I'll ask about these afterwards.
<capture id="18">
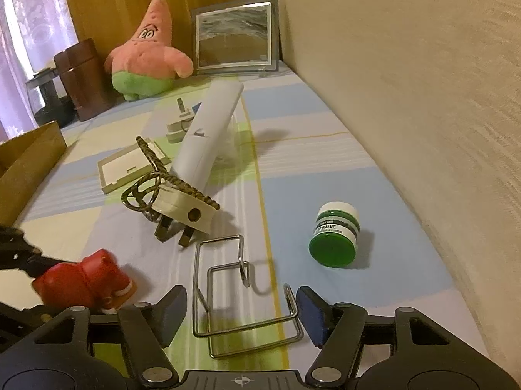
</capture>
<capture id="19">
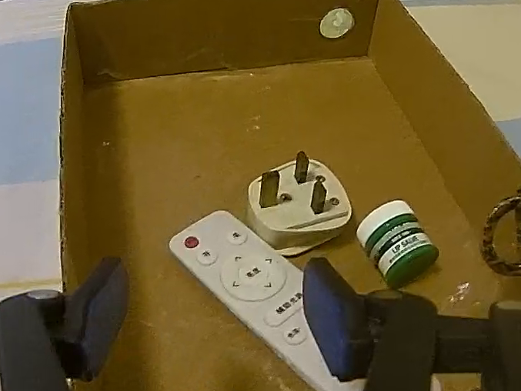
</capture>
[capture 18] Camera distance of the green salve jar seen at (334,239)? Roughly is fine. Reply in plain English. 0.17 metres from the camera.
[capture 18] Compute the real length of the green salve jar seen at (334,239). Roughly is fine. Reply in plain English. I'd say 0.04 metres.
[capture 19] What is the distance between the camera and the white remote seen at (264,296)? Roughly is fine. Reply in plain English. 0.25 metres or so.
